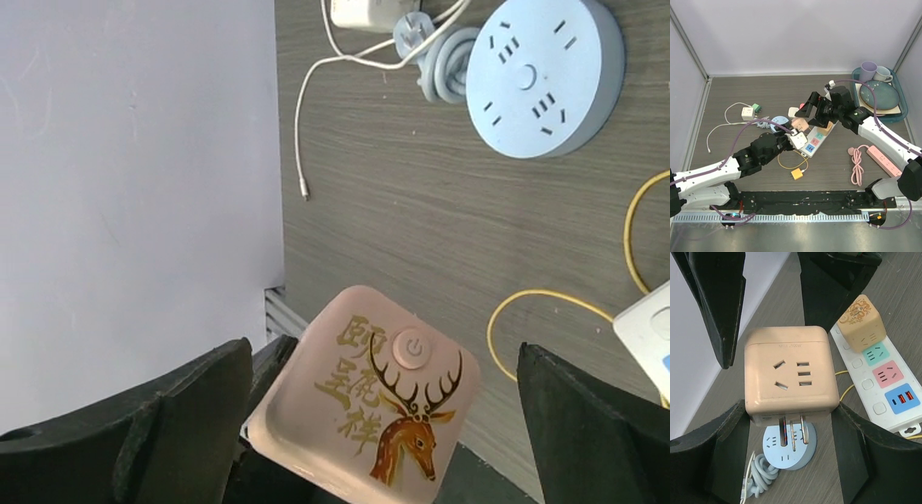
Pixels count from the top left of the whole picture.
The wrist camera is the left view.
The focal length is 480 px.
the round socket located at [546, 76] offset left or right (cm): 10 right
tool tip to the round socket located at [546, 76] along axis (cm): 21
